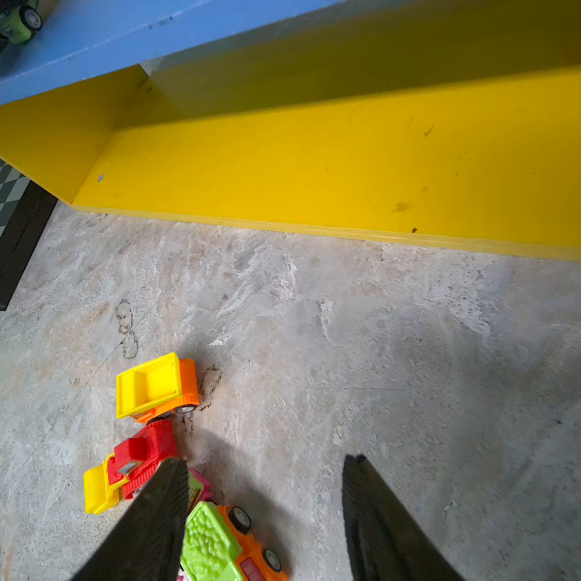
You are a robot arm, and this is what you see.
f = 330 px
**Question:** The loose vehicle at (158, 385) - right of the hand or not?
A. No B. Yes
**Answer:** A.

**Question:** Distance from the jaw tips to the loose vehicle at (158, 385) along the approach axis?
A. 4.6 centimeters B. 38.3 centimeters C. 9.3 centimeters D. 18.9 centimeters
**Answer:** C.

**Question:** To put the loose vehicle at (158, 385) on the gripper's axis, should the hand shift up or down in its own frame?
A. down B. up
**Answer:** A.

